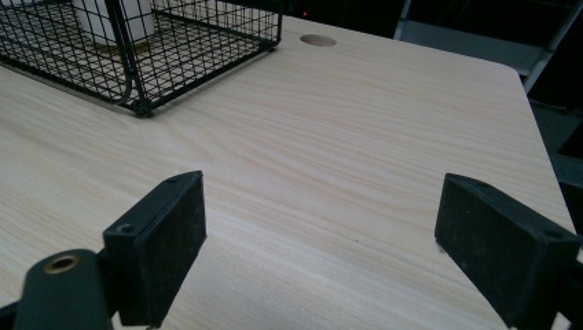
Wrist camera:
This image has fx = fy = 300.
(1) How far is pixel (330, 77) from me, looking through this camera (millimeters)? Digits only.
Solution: 313
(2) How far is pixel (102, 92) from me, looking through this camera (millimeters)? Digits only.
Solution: 248
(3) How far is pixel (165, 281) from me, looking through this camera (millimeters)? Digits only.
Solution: 64
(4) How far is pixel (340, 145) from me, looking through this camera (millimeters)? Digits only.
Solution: 221
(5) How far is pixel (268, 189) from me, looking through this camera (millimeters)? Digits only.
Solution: 180
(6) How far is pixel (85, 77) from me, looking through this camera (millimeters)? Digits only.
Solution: 266
